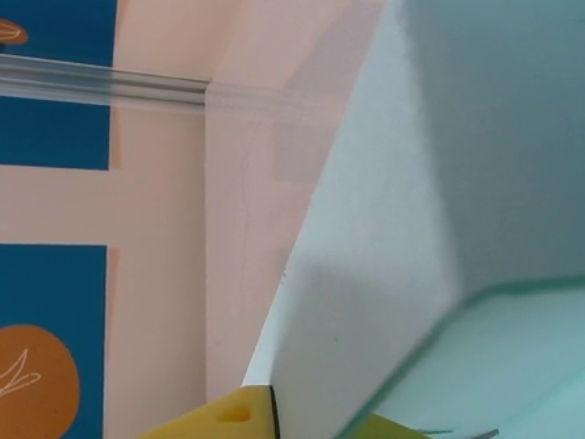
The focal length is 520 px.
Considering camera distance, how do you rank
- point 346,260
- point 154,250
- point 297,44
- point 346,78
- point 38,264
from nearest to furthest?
1. point 346,260
2. point 346,78
3. point 297,44
4. point 38,264
5. point 154,250

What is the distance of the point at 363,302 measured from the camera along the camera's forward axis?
0.189 ft

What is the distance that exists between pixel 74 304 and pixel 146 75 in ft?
1.113

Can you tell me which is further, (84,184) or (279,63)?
(84,184)

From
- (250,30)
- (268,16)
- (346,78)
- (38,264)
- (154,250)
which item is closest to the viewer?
(346,78)

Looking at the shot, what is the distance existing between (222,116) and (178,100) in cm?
17.7

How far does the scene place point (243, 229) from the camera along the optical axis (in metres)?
0.520

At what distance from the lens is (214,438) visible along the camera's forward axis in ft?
0.231

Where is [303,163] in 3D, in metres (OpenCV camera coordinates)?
(0.007, -0.041, 0.379)

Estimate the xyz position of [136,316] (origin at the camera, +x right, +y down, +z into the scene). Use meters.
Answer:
(-0.218, 0.134, 0.709)

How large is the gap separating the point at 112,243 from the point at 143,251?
0.146 ft

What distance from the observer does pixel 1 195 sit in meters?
0.679

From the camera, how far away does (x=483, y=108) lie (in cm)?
5.3

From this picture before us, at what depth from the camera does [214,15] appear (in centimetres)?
60.3

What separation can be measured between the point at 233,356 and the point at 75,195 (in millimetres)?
347

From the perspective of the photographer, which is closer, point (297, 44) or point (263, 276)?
point (297, 44)

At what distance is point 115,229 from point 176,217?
89mm

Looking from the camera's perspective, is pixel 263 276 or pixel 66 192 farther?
pixel 66 192

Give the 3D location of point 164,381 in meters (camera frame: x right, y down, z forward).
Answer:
(-0.177, 0.225, 0.704)

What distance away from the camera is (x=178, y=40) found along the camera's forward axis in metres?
0.658

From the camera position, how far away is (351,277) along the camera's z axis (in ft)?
0.204

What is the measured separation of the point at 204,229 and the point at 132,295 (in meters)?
0.141

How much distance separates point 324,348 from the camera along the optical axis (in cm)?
6.7
